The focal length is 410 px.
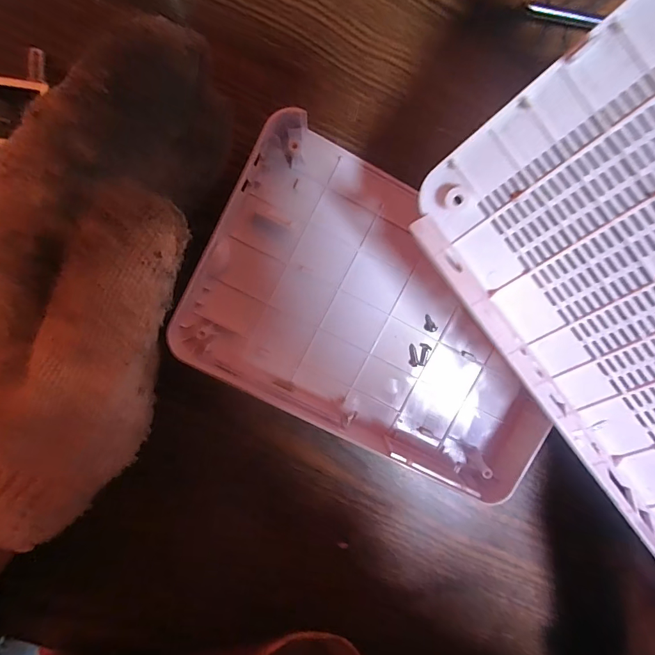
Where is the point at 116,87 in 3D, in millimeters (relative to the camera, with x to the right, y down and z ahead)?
(-55, -63, 110)

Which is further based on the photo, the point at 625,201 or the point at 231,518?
the point at 231,518

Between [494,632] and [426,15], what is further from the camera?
[494,632]

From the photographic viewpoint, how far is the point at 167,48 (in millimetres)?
119

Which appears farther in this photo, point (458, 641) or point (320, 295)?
point (458, 641)

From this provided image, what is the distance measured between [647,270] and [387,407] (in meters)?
0.127

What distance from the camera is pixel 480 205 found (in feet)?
0.475

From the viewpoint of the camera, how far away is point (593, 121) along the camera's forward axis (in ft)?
0.401

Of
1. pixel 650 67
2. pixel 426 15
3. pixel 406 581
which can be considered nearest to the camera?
pixel 650 67

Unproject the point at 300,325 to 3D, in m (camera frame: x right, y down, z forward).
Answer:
(-0.013, -0.001, 0.207)

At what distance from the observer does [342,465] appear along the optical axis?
0.722 feet

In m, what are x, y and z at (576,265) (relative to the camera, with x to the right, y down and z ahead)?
(0.085, -0.021, 0.138)

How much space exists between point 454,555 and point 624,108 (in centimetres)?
22.2

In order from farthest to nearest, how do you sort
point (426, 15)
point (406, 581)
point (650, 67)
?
point (406, 581)
point (426, 15)
point (650, 67)

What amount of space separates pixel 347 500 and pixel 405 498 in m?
0.032

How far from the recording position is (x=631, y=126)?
11.9 cm

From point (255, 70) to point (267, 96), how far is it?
0.49 inches

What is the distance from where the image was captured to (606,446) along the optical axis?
15.4 cm

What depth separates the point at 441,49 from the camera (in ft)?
0.631

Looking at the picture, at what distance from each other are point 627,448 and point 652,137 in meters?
0.108

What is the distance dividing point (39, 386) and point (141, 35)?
95mm

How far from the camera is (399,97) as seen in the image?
197 mm

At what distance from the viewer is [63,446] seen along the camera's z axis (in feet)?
0.391
